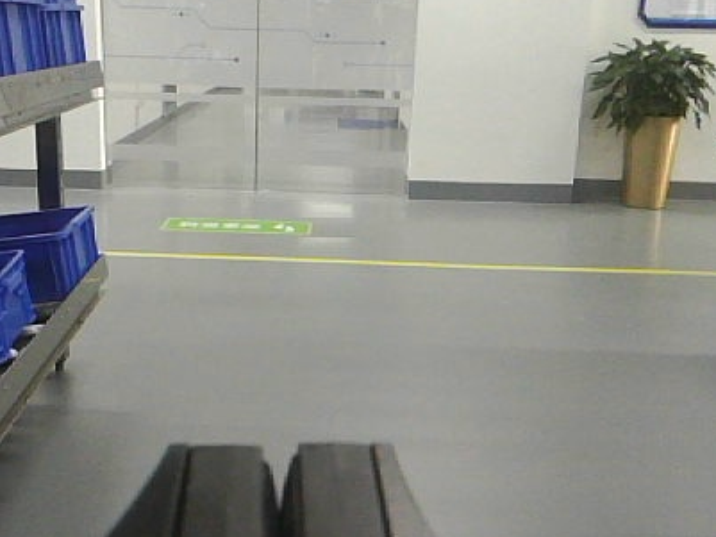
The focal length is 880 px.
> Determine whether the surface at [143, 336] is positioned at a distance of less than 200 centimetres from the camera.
No
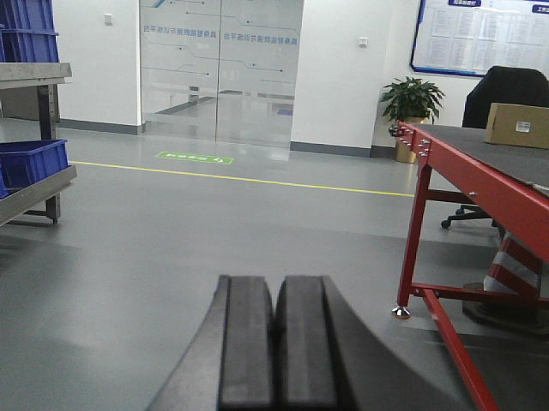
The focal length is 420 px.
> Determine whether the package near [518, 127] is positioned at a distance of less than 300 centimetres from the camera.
Yes
